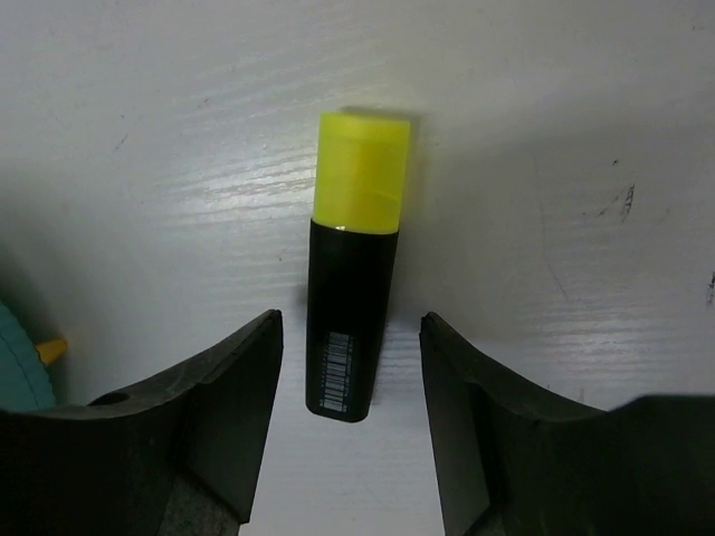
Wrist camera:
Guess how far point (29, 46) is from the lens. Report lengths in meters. 0.146 m
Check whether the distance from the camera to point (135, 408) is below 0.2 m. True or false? True
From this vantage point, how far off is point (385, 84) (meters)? 0.127 m
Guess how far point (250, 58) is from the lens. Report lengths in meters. 0.132 m
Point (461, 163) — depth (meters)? 0.130 m
